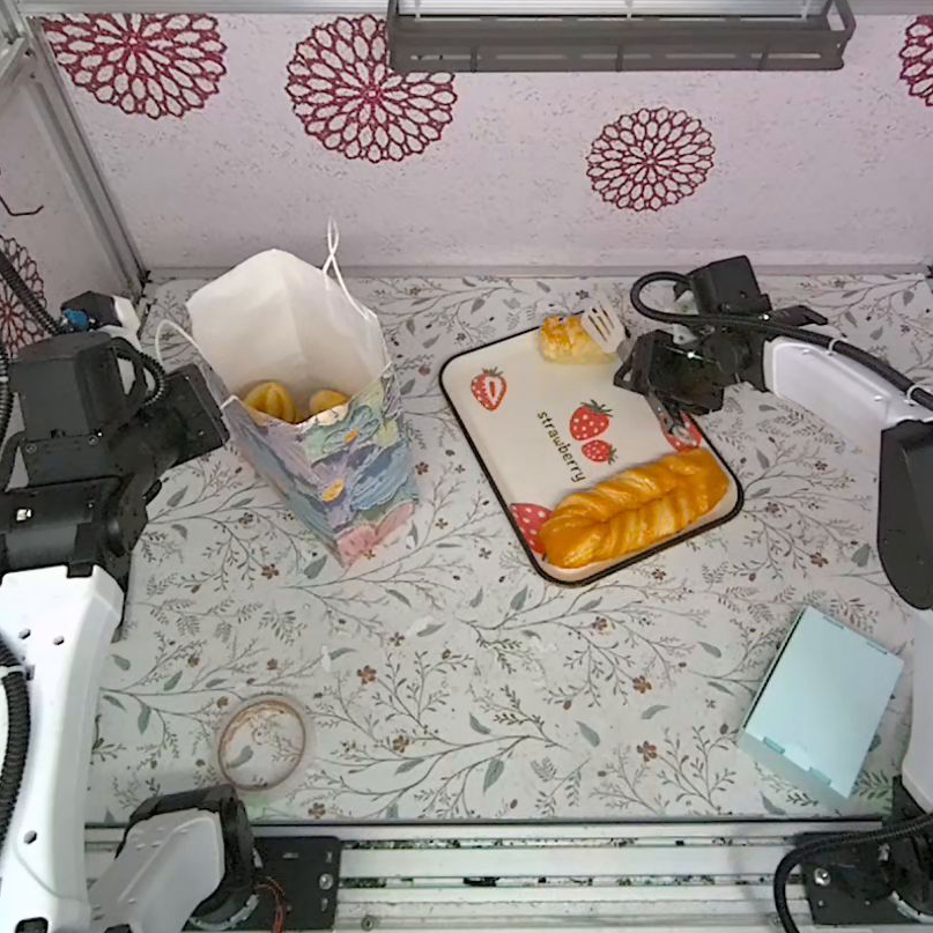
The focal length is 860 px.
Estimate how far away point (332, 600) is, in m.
0.931
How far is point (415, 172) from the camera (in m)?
1.162
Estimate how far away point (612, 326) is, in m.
1.038
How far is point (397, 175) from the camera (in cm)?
116.2
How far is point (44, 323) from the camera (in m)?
0.614
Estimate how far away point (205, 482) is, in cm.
102.7
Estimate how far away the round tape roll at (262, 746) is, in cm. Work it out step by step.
True size ≈ 8.7 cm
Edges: (217, 746), (306, 746)
Apparent size = 306 − 217 = 89 px
Distance from the camera = focal length × true size ÷ apparent size = 860 × 8.7 ÷ 89 = 84.1 cm
